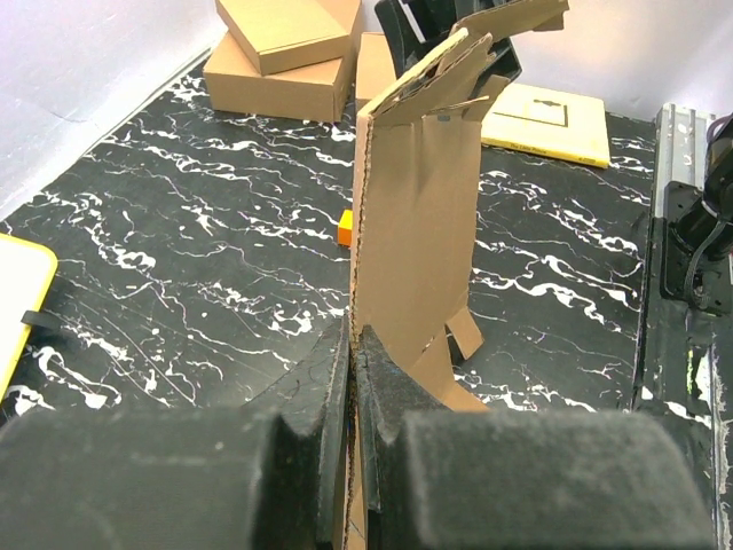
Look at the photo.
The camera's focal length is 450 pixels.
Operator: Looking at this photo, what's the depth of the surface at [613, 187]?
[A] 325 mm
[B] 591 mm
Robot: B
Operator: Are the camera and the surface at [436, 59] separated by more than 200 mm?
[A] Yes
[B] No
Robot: B
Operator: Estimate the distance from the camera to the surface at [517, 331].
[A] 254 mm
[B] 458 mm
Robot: B
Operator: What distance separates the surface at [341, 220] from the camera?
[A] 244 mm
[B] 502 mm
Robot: B
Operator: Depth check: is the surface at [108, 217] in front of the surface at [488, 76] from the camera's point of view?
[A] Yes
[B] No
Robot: B
